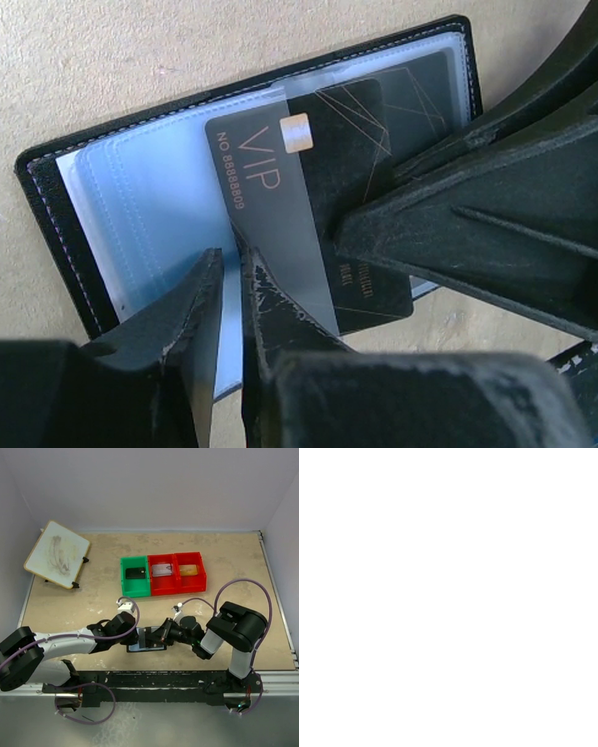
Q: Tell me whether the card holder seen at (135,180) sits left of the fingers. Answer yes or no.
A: Yes.
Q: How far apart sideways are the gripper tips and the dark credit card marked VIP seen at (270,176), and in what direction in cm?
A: For the dark credit card marked VIP seen at (270,176): 1.2 cm right.
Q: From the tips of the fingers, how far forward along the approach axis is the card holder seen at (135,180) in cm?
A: Roughly 1.0 cm.
